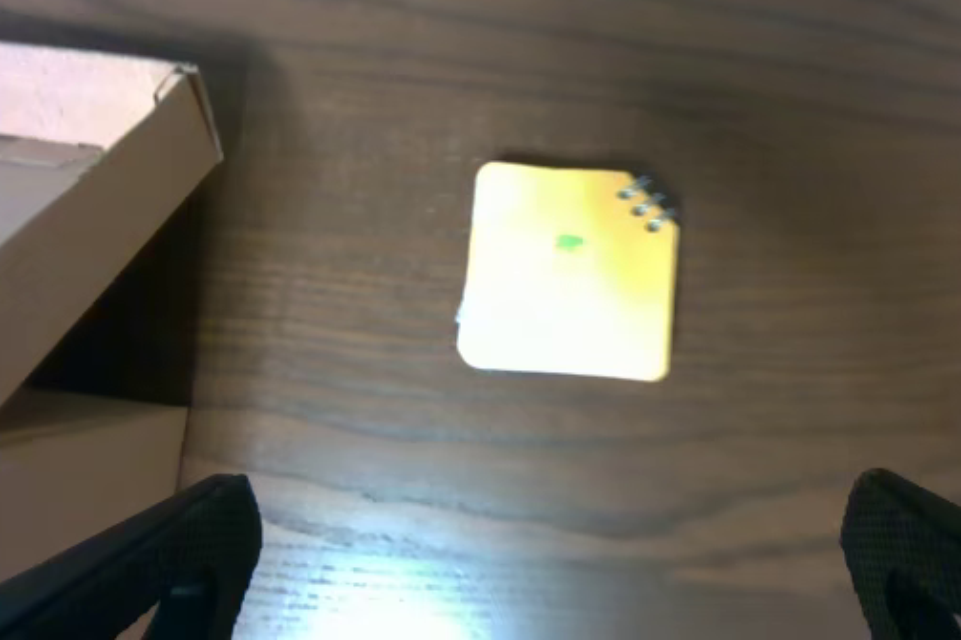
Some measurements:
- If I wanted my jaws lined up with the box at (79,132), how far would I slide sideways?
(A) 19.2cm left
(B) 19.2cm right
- (A) 19.2cm left
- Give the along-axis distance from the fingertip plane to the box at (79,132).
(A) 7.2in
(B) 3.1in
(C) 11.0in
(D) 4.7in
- (A) 7.2in
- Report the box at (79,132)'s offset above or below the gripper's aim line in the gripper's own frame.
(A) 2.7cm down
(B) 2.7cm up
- (B) 2.7cm up
